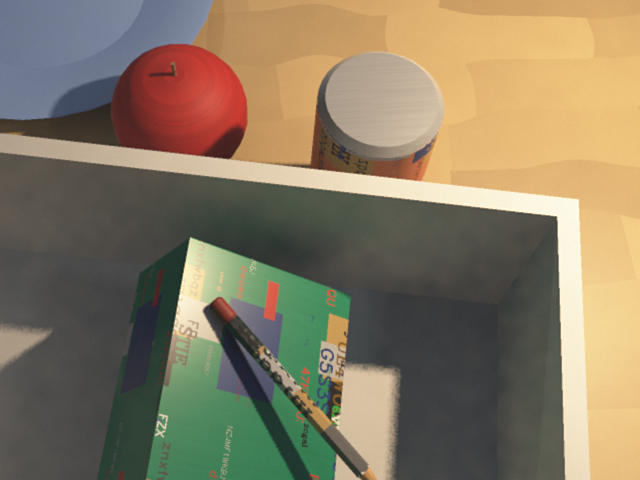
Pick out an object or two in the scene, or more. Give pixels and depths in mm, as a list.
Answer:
- can (377, 117): 429 mm

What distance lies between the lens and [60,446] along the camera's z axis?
466 mm

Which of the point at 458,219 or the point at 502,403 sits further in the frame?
the point at 502,403

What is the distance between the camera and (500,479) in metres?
0.464

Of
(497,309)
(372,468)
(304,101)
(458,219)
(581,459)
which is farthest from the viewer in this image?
(304,101)

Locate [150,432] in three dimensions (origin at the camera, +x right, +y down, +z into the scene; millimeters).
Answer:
(-75, 85, 375)

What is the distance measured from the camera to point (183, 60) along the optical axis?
1.623 ft

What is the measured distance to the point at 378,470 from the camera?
47.0 centimetres

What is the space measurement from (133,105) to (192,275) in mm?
133

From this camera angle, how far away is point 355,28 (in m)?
0.608

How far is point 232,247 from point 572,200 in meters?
0.187

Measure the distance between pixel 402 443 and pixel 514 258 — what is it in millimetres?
121

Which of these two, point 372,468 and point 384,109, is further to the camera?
point 372,468

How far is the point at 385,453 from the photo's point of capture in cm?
47.5

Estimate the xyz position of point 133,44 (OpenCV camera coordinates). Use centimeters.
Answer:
(-12.7, -13.3, 57.9)

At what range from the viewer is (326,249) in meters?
0.472

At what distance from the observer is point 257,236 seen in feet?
1.528

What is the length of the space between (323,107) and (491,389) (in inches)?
7.61
